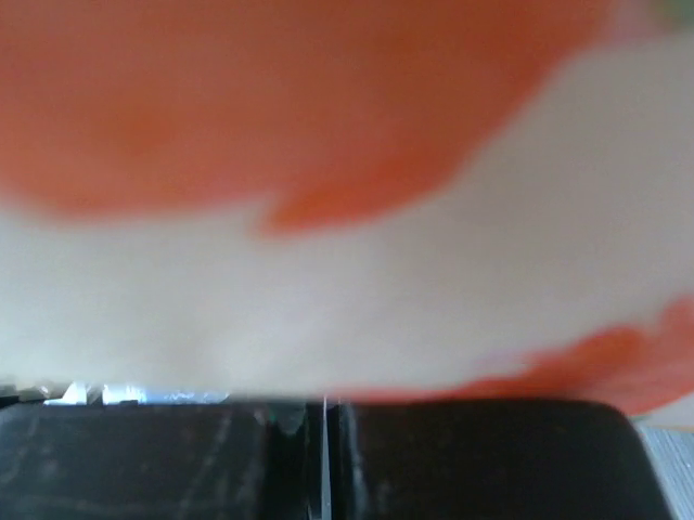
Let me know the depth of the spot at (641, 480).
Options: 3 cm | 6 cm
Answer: 3 cm
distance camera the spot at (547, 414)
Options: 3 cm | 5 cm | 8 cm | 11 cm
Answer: 3 cm
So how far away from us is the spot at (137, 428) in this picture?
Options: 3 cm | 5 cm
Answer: 3 cm
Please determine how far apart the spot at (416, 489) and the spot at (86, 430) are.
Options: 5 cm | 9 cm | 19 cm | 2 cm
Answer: 2 cm
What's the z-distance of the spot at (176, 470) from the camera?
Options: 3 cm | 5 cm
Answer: 3 cm
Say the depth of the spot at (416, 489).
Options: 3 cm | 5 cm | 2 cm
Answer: 3 cm
